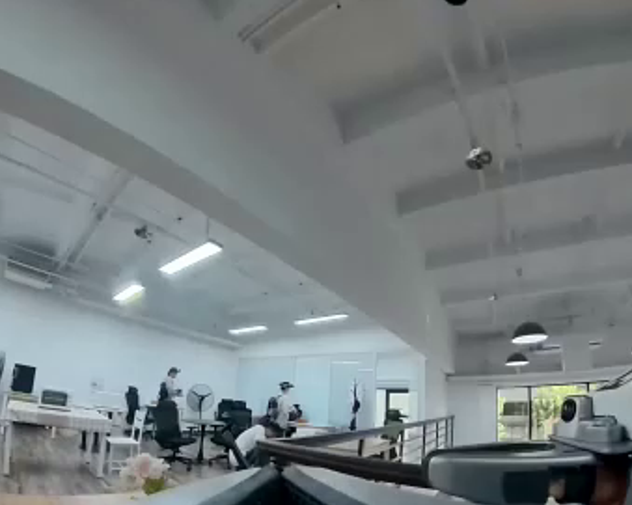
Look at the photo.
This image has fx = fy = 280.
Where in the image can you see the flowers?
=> (150, 470)
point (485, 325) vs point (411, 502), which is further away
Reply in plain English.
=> Point (485, 325), it's more distant.
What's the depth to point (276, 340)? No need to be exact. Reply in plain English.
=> Depth: 5.6 meters.
